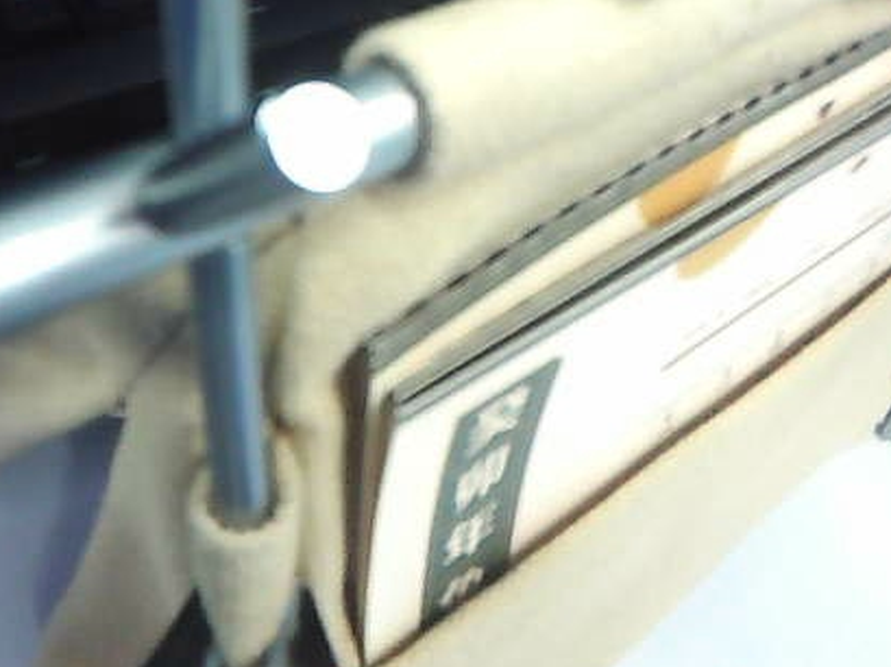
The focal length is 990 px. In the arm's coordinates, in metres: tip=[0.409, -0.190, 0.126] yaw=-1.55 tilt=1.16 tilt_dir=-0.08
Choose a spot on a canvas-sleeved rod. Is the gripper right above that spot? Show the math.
Canvas-sleeved rod: pixel (203, 120)
Going straight down, the gripper lands at: (250, 603)
Offset right in the picture ≈ -0.012 m
Offset up in the picture ≈ 0.020 m
Picture right, in the arm's axes = (cos(yaw), sin(yaw)) = (cos(-1.55), sin(-1.55)) = (0.021, -1.000)
Picture up, in the arm's axes = (-sin(yaw), cos(yaw)) = (1.000, 0.021)
Move = offset right × picture right + offset up × picture up = -0.012 × (0.021, -1.000) + 0.020 × (1.000, 0.021) = (0.020, 0.012) m
New position = tip + move = (0.409, -0.190) + (0.020, 0.012) = (0.429, -0.178) m
Length of the move = √(0.020² + 0.012²) = 0.023 m
Lined up (within 0.02 m)? 0.023 ≥ 0.02, so no
